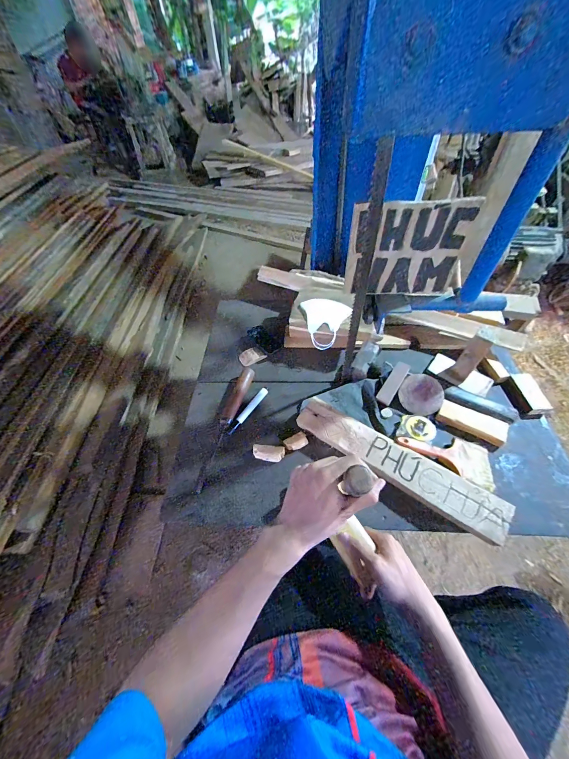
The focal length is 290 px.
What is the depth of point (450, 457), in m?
0.555
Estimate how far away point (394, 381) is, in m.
0.624
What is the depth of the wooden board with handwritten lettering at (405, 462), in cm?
54.8
